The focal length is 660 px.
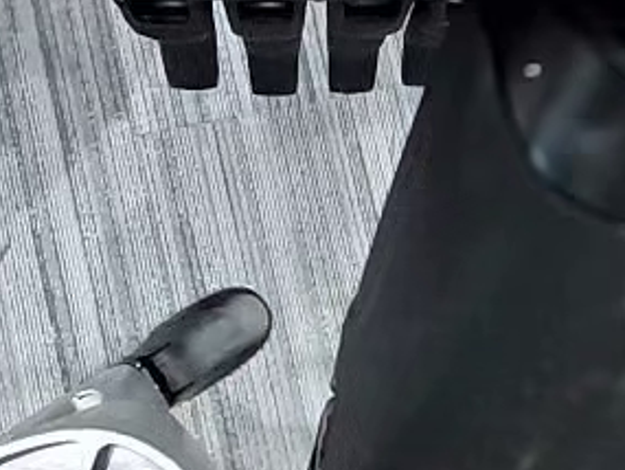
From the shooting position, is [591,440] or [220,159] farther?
[220,159]

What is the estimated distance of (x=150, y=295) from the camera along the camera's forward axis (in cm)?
61.2

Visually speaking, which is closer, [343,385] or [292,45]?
[343,385]

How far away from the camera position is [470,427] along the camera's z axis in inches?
2.60

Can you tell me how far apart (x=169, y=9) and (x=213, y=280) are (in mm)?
516

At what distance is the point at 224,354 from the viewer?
0.61 metres

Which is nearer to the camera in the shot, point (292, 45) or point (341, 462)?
point (341, 462)

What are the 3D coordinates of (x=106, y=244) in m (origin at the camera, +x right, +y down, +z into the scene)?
(-0.185, 0.007, 0.607)

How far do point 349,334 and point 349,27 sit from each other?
0.209ft

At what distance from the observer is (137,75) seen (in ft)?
2.01

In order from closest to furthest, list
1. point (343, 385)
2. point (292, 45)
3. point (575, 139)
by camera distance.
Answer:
point (575, 139) < point (343, 385) < point (292, 45)

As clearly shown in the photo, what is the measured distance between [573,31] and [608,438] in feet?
0.12

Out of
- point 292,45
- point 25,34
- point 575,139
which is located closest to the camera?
point 575,139

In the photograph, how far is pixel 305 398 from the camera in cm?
62.8

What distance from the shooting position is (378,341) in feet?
0.24

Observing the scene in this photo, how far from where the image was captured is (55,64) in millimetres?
602

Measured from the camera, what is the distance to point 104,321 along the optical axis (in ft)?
1.99

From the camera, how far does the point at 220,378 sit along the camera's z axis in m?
0.62

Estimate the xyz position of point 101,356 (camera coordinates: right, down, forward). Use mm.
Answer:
(-186, 106, 606)

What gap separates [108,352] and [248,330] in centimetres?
12.5

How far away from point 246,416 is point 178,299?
0.400 ft

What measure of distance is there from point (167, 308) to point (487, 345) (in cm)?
57.4

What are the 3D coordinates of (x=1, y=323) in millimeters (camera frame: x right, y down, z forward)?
(-270, 75, 595)
